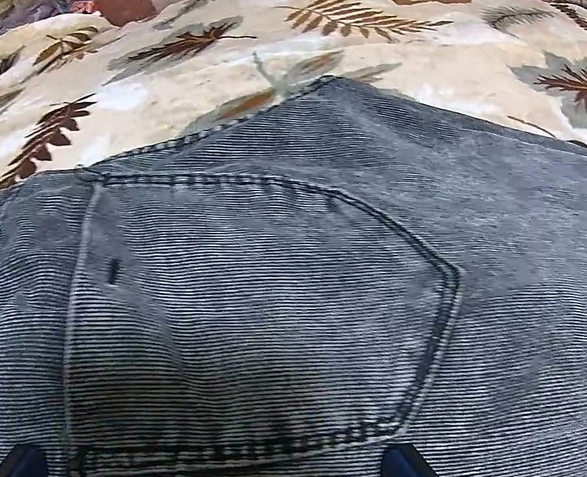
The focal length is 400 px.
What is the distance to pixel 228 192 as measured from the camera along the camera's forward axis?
0.491 feet

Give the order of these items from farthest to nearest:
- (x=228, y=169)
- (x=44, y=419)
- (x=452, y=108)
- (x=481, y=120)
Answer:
(x=452, y=108) > (x=481, y=120) > (x=228, y=169) > (x=44, y=419)

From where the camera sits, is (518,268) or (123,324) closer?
(123,324)

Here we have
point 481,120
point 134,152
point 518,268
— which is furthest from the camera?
point 481,120

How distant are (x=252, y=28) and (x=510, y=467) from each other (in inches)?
16.06

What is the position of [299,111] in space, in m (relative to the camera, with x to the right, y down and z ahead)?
(0.006, -0.067, 0.200)

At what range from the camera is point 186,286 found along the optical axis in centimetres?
11.7

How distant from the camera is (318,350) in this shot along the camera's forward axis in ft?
0.361

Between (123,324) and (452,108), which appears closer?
(123,324)

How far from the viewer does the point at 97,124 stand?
27.3 centimetres

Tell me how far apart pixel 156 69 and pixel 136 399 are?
0.320 metres

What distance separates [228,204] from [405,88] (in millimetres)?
185

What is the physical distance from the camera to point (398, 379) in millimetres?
106

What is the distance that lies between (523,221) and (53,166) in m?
0.286

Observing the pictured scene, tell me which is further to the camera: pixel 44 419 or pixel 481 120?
pixel 481 120

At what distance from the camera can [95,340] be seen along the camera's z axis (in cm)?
9.8

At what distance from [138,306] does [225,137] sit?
0.374 ft

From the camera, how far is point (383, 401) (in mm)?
102

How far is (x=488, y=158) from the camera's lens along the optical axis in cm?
18.7

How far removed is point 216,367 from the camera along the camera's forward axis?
0.102 meters

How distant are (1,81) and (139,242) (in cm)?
47.5

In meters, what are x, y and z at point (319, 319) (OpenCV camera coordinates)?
(0.008, 0.024, 0.116)

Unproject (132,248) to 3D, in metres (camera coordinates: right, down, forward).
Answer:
(-0.052, 0.002, 0.122)
